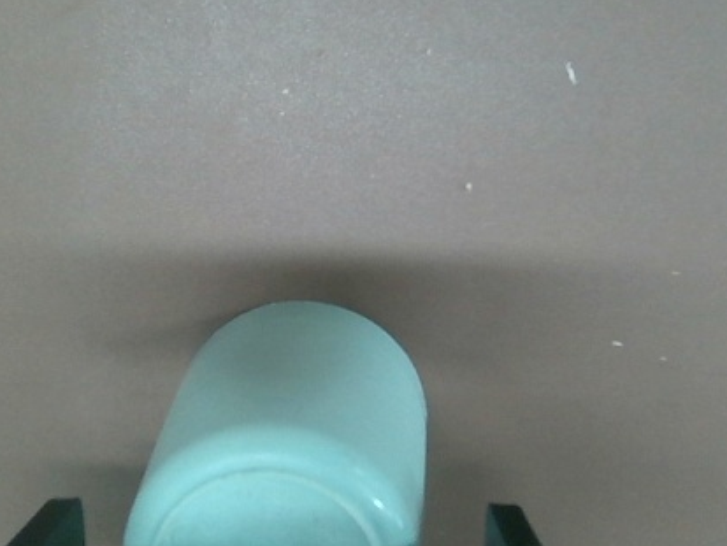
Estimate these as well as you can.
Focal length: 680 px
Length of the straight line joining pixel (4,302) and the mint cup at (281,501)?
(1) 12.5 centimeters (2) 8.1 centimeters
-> 1
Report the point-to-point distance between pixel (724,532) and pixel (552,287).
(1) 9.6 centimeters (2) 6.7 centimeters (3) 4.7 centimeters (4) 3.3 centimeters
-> 1
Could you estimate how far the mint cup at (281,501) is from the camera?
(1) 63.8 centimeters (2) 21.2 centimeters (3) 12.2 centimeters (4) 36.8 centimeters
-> 3
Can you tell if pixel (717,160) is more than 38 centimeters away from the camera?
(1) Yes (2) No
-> 2
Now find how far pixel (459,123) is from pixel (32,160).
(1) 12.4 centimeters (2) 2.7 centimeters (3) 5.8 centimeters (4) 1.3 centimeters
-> 1
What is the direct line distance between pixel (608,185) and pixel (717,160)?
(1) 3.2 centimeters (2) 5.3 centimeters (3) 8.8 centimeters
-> 1
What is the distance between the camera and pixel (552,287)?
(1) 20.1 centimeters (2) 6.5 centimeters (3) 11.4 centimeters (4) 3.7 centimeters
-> 1
